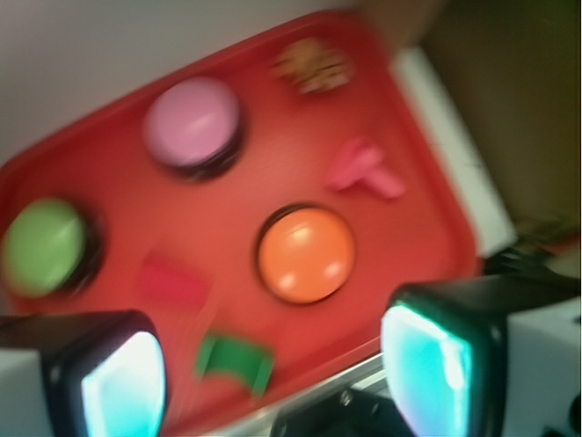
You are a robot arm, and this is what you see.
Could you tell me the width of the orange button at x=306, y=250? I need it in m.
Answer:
0.081 meters
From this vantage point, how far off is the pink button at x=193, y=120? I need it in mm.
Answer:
255 millimeters
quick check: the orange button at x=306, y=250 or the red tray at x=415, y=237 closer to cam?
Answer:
the orange button
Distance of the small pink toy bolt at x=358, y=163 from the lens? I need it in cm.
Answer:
24.8 centimeters
